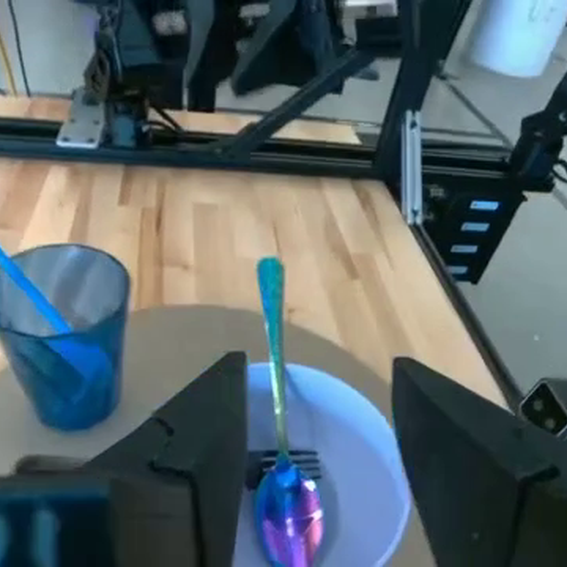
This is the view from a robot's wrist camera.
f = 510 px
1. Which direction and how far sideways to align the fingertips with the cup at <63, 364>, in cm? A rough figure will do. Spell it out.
Left: fourteen centimetres.
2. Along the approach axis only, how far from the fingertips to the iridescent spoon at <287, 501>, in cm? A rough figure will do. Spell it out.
Fifteen centimetres.
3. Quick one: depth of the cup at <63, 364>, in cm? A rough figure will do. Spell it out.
Thirty-one centimetres.
